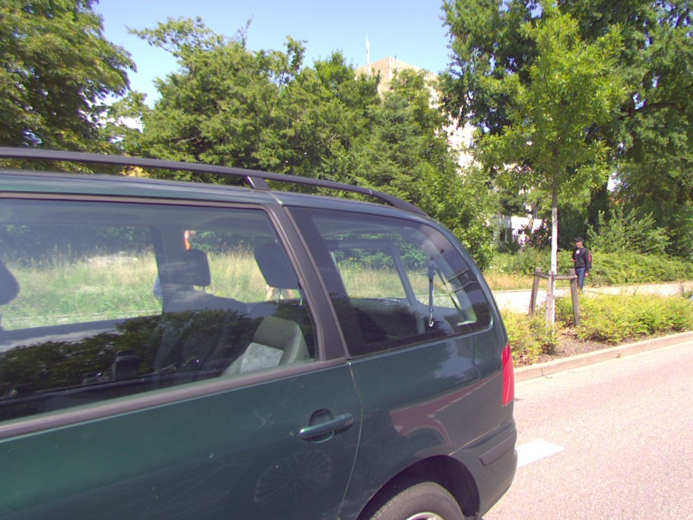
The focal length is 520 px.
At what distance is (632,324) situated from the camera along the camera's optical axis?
27.9 ft

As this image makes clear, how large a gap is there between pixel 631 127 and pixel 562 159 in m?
17.0

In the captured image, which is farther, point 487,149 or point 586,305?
point 586,305

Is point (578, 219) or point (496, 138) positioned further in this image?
point (578, 219)

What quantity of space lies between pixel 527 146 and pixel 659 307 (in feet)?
13.1

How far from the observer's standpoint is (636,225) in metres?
24.7

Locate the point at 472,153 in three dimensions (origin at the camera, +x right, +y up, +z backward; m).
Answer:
(2.10, 1.71, -8.55)

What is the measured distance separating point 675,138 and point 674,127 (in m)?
0.67

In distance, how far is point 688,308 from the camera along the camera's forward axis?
9.55 metres

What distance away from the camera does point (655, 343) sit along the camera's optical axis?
8282 mm

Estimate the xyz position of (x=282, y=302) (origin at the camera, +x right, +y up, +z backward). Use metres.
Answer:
(-0.39, -0.25, -3.33)

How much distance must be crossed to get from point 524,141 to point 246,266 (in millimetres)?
7486

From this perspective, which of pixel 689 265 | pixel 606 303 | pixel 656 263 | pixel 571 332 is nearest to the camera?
pixel 571 332

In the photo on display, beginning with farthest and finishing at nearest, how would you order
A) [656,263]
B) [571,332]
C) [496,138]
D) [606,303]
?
1. [656,263]
2. [606,303]
3. [571,332]
4. [496,138]

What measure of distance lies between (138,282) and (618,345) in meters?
7.94

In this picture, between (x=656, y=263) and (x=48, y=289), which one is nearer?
(x=48, y=289)

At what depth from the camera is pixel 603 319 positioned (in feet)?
26.6

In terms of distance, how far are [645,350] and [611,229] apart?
17.7m

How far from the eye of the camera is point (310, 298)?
3.46 metres

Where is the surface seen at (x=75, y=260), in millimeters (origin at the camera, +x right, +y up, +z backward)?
(-853, 0, -1739)

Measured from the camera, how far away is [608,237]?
70.7 feet

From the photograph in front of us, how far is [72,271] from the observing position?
1.51 metres

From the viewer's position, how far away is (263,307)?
3214 mm
